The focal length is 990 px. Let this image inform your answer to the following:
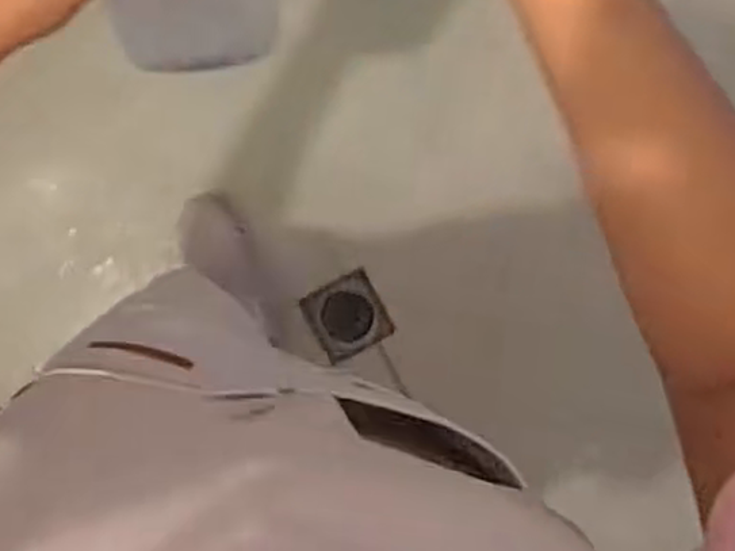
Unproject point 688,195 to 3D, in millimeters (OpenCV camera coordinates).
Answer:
(114, -28, 356)

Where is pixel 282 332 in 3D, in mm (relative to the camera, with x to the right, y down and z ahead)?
(-119, 79, 1373)

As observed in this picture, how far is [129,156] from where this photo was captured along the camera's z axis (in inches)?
52.73

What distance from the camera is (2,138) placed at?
1.280 m

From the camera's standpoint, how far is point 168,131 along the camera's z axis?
1.345 m

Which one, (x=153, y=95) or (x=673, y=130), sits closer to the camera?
(x=673, y=130)

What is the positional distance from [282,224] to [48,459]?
3.266ft

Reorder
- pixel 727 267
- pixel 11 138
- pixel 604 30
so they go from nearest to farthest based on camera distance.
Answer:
1. pixel 604 30
2. pixel 727 267
3. pixel 11 138

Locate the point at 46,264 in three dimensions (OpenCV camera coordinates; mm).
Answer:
(-435, -14, 1335)

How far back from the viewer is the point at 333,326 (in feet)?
4.550

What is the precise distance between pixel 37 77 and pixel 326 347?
20.58 inches

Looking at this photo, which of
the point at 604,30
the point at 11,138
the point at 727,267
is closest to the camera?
the point at 604,30

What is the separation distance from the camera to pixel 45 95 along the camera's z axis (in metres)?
1.286

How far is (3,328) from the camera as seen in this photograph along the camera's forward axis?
1.326 meters

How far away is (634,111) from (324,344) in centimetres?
106.0

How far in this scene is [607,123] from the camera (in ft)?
1.164

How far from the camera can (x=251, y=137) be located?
1359 millimetres

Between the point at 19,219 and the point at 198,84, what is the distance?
0.980ft

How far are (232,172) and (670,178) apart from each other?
1.062m

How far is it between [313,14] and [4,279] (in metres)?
0.541

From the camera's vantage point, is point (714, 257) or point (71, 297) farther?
point (71, 297)

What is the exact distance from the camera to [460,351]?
1346 mm
